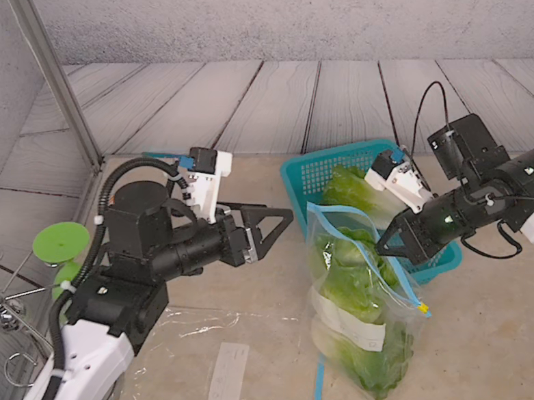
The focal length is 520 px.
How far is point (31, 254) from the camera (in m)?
0.72
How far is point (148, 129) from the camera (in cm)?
121.9
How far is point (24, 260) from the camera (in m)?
0.71
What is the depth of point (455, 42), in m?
1.05
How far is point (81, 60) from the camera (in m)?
1.08
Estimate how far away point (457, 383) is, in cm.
88.7
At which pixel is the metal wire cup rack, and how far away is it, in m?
(0, 299), 0.648 m
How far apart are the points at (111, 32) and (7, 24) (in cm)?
17.8
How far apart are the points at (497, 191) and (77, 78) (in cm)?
94.2
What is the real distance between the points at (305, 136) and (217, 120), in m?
0.21
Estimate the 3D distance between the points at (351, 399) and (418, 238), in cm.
37.6
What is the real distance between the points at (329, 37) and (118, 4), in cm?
41.1
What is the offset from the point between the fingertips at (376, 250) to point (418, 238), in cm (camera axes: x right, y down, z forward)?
4.0, -2.5, -9.6
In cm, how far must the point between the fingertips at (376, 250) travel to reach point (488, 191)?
23.5
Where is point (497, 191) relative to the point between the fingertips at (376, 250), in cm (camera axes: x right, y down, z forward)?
9.6, -8.3, -21.1
